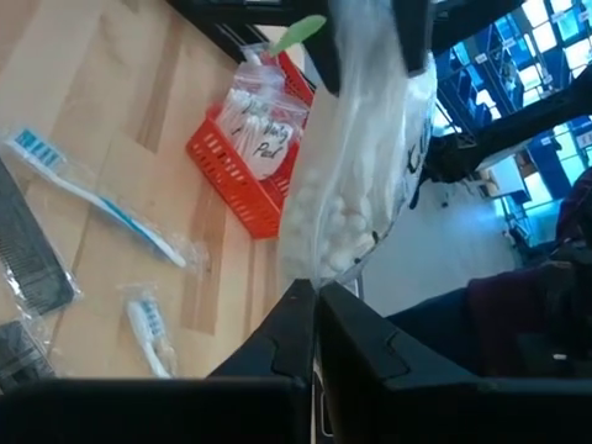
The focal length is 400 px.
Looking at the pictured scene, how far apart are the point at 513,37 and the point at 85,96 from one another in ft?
16.06

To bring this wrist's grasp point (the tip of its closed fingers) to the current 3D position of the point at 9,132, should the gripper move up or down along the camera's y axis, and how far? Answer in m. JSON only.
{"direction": "up", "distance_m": 0.083}

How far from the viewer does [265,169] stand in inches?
17.57

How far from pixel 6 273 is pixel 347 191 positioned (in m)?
0.24

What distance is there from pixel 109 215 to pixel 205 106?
0.639 ft

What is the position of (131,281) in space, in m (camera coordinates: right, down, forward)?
(-0.129, 0.047, 0.307)

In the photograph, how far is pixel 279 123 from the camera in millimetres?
419

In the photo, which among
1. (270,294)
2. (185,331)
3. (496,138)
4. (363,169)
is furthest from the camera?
(496,138)

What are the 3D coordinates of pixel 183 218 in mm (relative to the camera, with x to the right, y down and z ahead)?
(-105, -3, 369)

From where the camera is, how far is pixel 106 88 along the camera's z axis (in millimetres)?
352

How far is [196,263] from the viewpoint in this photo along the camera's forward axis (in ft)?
1.19

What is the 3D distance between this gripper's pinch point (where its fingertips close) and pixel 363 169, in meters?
0.04

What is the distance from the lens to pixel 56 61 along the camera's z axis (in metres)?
0.32

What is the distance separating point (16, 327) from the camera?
236 millimetres

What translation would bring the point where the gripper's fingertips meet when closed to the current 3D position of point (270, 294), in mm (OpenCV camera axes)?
(-34, 57, 318)

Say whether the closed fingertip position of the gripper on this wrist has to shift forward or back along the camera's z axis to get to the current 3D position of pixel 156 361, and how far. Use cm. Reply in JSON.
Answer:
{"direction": "forward", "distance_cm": 18.8}

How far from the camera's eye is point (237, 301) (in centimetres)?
38.7

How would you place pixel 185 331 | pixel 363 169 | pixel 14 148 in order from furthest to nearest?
pixel 185 331
pixel 14 148
pixel 363 169

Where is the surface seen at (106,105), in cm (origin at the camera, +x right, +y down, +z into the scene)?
(-16.7, -10.3, 34.6)

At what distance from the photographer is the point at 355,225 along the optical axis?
11.6 centimetres

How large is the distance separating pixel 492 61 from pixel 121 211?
4.69m

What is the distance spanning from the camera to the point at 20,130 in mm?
279

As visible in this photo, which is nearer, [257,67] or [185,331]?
[185,331]

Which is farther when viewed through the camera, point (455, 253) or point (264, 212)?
point (455, 253)

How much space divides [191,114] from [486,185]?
13.240 ft

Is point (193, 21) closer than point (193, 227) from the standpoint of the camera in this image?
No

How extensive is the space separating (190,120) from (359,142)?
0.34 m
